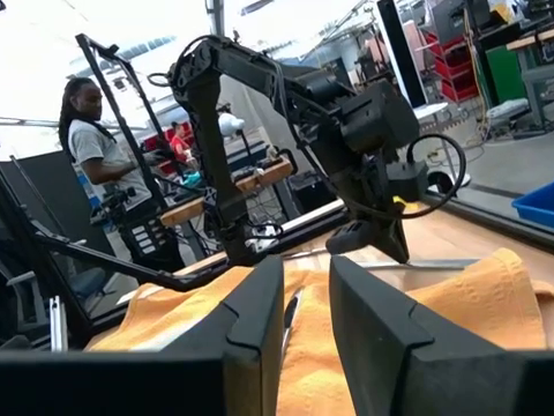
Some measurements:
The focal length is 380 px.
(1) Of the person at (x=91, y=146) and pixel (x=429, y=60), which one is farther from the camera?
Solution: Depth comparison of pixel (x=429, y=60) and the person at (x=91, y=146): the farther is pixel (x=429, y=60).
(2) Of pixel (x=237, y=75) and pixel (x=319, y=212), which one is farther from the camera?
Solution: Depth comparison of pixel (x=319, y=212) and pixel (x=237, y=75): the farther is pixel (x=319, y=212).
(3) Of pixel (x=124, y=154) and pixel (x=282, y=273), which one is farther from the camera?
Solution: Depth comparison of pixel (x=282, y=273) and pixel (x=124, y=154): the farther is pixel (x=124, y=154).
